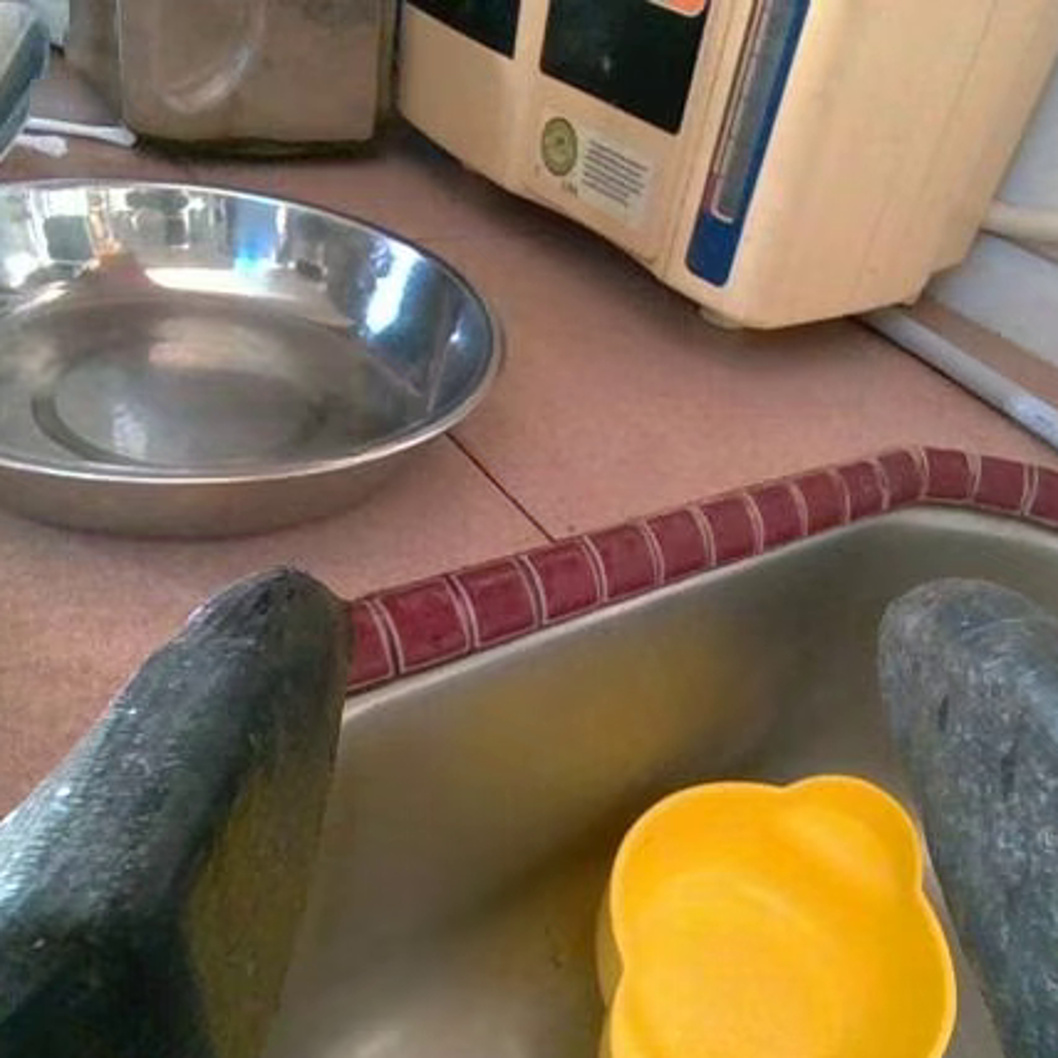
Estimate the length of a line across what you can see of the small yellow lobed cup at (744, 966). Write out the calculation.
Real span ≈ 10.5 cm
Edge pixels: (600, 977), (946, 953)
Apparent span = sqrt((946 - 600)^2 + (977 - 953)^2) = 347 px
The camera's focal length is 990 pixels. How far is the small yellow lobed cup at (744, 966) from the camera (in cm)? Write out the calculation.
Depth = focal length * real span / apparent span = 990 * 10.5 / 347 = 30.0 cm
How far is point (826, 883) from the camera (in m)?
0.33
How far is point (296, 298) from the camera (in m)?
0.30
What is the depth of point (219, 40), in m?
0.37
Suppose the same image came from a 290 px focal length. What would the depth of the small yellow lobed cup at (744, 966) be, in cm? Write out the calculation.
Depth = focal length * real span / apparent span = 290 * 10.5 / 347 = 8.8 cm
